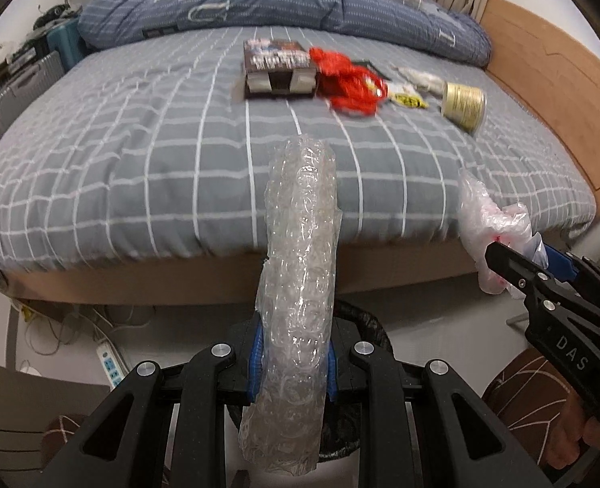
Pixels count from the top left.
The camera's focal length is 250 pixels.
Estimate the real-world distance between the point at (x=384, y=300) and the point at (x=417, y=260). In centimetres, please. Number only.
37.7
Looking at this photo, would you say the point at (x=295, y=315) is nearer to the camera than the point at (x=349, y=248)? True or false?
true
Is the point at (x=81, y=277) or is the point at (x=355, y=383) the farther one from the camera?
point at (x=81, y=277)
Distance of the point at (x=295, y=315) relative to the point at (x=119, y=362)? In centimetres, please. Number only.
70.8
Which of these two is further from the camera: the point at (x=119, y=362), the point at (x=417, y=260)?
point at (x=119, y=362)
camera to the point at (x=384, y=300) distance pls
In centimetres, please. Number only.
69.6
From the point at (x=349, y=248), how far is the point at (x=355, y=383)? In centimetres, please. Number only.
22.2
